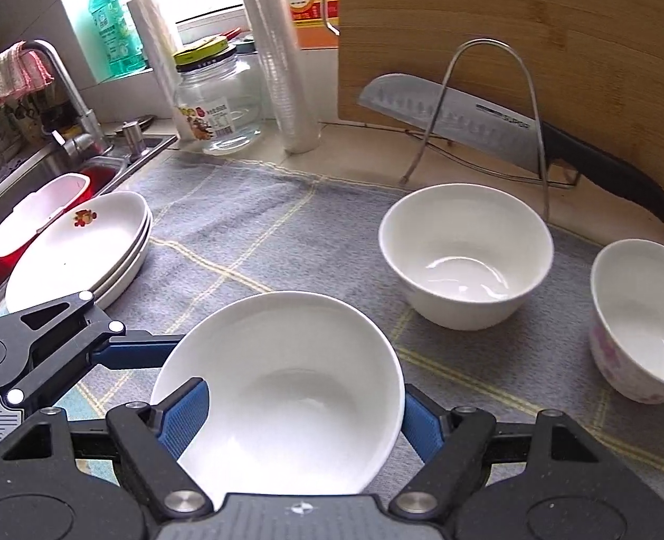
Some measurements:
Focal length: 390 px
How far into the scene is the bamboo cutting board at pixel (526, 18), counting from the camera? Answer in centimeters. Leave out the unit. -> 24
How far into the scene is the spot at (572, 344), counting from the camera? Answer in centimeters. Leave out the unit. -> 22
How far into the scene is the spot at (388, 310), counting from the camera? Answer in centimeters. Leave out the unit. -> 27
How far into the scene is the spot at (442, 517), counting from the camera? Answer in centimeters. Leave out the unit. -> 5
